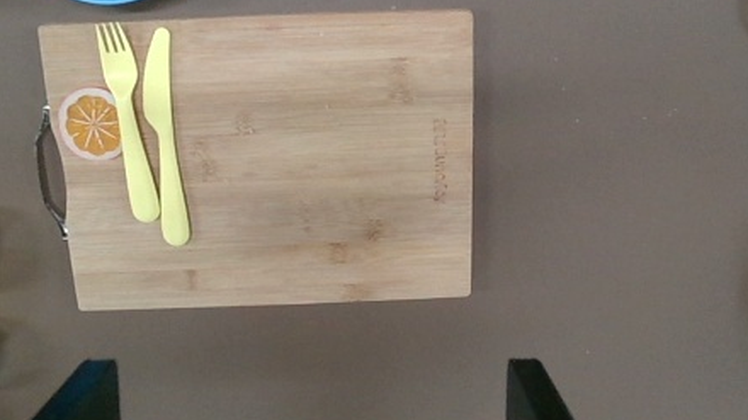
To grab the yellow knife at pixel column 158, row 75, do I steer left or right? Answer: left
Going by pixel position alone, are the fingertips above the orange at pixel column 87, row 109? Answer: no
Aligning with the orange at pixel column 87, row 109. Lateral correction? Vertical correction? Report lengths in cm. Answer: left by 19.7, then up by 4.4
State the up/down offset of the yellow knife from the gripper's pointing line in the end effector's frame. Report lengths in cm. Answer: up by 7.0
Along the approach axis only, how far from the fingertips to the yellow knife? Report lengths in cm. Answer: 34.5
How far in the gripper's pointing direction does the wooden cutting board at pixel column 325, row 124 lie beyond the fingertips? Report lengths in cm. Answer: 35.6
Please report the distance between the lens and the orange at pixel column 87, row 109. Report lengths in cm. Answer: 50.6
